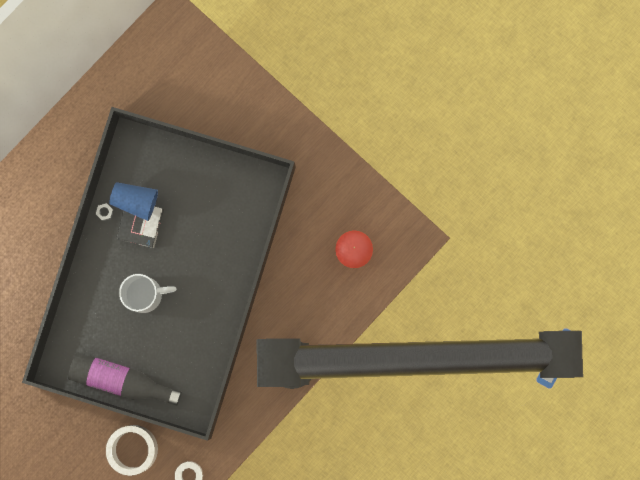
What depth would a depth sensor at the camera report for the mug at pixel <142, 293>?
Approx. 2.82 m
Is the box at pixel <140, 228> at less than 2.2 m from the camera?
No
The cup at pixel <134, 199> — depth?
Approx. 2.75 m
